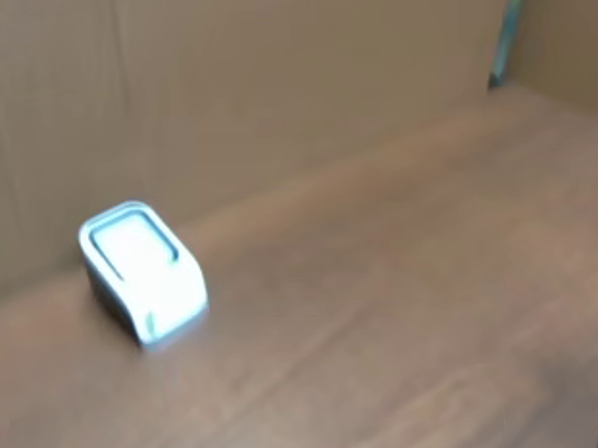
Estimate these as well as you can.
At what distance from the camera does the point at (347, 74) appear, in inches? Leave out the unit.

34.2

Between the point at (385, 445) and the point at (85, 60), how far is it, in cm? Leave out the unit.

46.7

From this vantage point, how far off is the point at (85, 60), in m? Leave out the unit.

0.616

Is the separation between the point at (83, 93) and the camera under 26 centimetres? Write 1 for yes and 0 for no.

0

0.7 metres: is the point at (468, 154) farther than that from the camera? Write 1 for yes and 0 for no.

1

